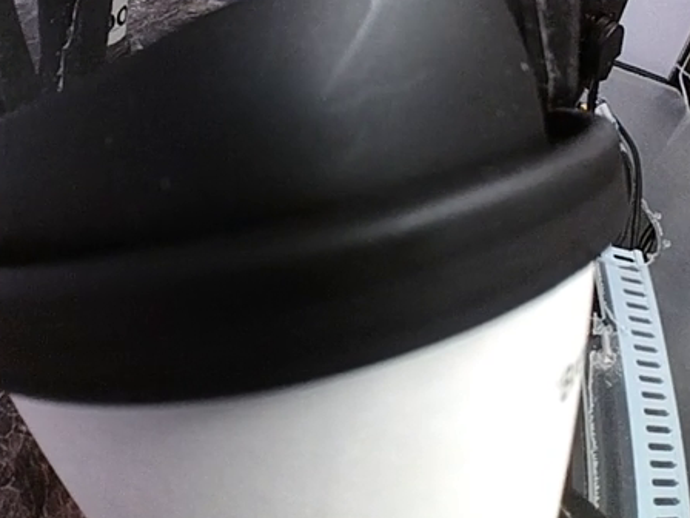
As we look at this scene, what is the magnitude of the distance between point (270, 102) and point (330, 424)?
0.024m

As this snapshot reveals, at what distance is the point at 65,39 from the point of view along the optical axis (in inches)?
3.31

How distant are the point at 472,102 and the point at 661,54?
68.1 cm

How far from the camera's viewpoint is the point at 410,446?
0.138ft

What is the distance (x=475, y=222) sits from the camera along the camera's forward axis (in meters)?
0.036

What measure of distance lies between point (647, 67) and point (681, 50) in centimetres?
5.2

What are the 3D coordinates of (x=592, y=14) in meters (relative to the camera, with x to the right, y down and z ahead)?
(0.164, -0.157, 0.295)

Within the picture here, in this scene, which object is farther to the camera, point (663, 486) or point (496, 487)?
point (663, 486)

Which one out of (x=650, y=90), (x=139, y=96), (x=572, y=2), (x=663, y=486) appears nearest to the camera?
(x=139, y=96)

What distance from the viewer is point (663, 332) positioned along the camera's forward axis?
0.300m

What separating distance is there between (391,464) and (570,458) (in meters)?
0.243

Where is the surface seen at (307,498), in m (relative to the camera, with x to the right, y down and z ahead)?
(-0.003, 0.021, 0.043)

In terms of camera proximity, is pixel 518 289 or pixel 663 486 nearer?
pixel 518 289

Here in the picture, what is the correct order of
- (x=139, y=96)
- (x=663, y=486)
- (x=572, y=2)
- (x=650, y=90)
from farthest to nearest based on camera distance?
(x=650, y=90) > (x=663, y=486) > (x=572, y=2) > (x=139, y=96)

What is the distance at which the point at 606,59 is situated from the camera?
318mm

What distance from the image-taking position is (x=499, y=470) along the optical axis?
0.049m

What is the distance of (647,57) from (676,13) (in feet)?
0.235

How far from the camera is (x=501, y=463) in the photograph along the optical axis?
4.8 cm

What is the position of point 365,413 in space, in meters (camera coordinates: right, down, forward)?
(0.002, 0.012, 0.039)

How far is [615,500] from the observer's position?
22.7 cm

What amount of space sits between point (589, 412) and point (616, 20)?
10.02 inches

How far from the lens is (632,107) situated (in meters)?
0.489
